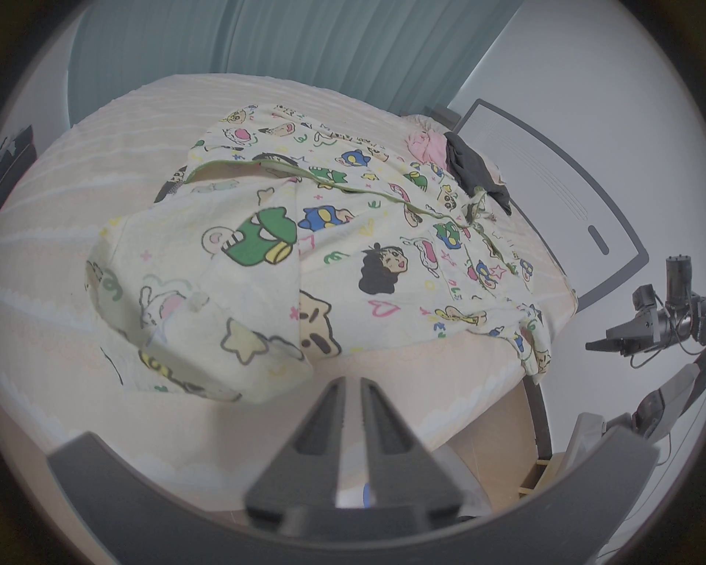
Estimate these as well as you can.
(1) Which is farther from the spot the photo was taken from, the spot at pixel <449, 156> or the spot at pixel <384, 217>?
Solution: spot at pixel <449, 156>
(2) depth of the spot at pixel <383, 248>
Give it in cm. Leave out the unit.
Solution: 17.5
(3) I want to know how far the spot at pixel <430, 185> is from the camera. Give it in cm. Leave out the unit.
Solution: 29.6
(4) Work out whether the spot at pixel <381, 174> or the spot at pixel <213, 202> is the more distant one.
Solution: spot at pixel <381, 174>
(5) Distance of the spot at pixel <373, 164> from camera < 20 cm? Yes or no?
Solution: no
